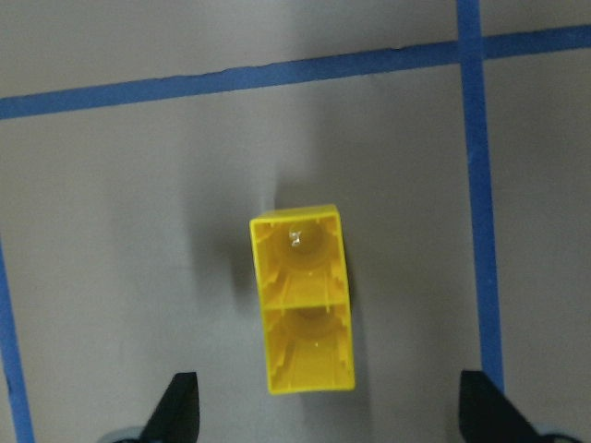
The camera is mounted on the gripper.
Prompt: What planar move lines the claw up with the yellow block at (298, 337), no forward motion? A rough figure will do.
Response: Left 12 millimeters / up 7 millimeters

Prompt: How far away along the pointing direction is the yellow block from the gripper fingertips? A rough figure will do.
Response: 20 millimeters

